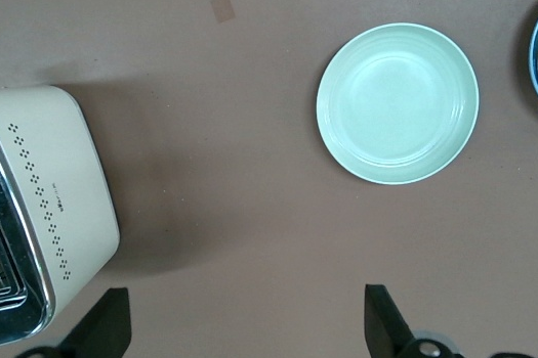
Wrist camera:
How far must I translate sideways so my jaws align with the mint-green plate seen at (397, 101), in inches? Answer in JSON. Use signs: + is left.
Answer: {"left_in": -6.5}
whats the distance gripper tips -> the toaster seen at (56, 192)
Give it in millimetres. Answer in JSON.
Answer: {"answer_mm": 329}
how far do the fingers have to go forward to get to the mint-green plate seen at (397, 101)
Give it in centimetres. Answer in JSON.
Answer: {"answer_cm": 34.9}
